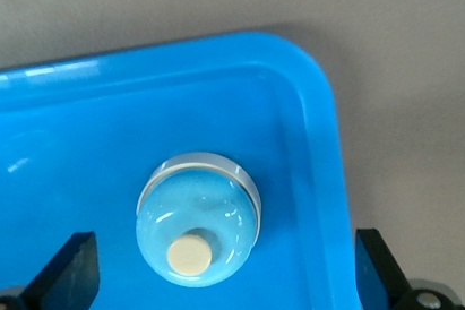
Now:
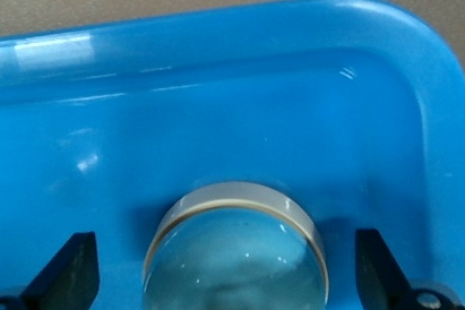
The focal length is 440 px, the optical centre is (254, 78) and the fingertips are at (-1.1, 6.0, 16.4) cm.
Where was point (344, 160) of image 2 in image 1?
[263, 133]
